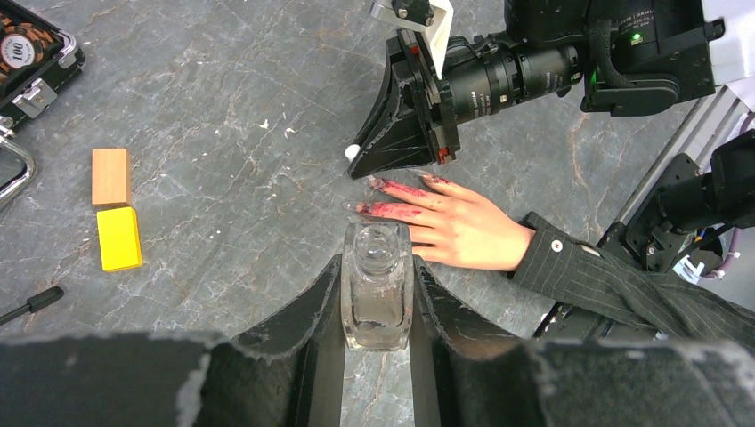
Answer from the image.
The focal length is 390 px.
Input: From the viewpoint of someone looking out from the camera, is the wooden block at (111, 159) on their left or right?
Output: Left.
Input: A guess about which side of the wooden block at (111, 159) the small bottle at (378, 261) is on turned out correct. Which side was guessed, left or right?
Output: Right.
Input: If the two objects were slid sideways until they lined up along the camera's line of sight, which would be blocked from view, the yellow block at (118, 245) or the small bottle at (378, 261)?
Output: The yellow block.
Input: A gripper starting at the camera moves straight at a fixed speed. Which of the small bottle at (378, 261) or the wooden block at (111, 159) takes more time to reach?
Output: The wooden block.
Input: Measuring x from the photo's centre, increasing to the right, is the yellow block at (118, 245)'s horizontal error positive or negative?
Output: Negative.
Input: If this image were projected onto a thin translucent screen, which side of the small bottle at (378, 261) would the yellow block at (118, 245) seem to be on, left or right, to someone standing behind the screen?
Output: Right.
